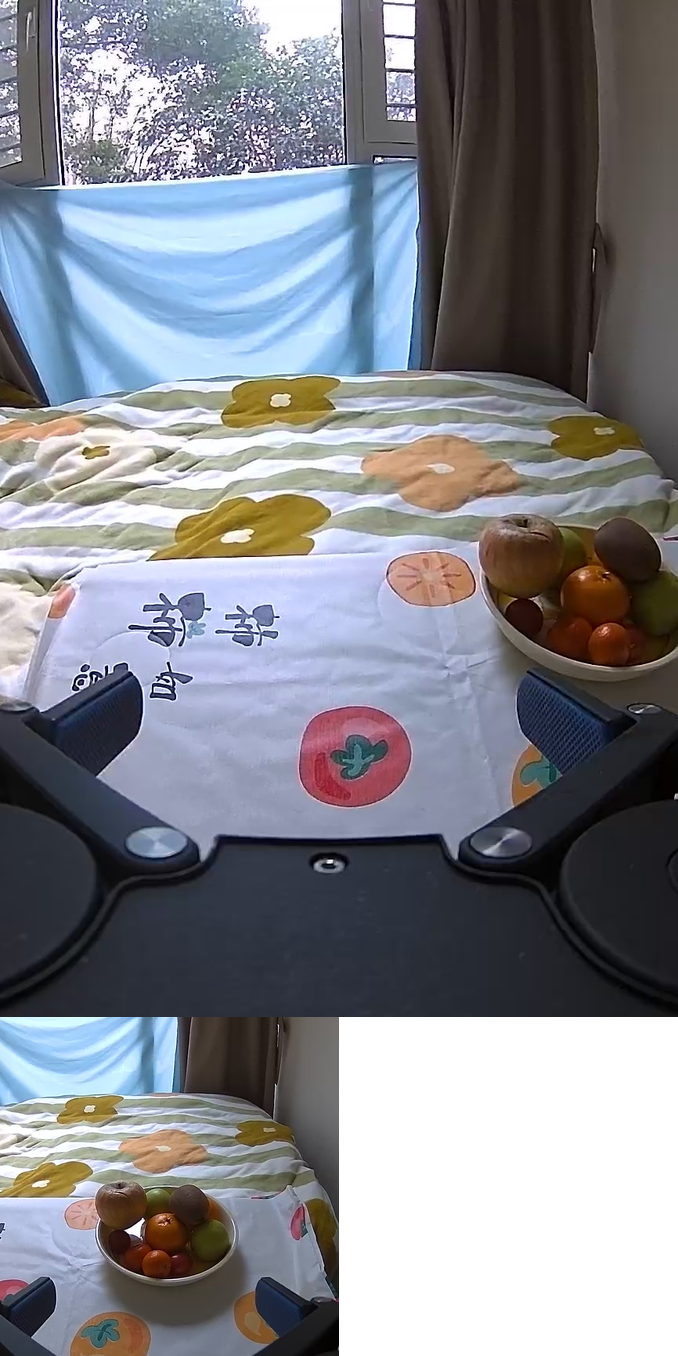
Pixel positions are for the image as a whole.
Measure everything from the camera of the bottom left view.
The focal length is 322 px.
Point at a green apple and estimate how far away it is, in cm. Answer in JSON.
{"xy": [210, 1240], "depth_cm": 40.8}
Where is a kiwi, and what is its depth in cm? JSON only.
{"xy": [190, 1205], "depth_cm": 41.7}
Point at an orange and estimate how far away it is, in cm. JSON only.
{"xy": [166, 1233], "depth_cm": 41.3}
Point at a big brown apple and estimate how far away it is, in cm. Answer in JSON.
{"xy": [121, 1204], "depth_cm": 41.1}
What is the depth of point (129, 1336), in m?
0.346
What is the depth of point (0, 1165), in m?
1.011
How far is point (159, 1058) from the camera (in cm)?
161.0
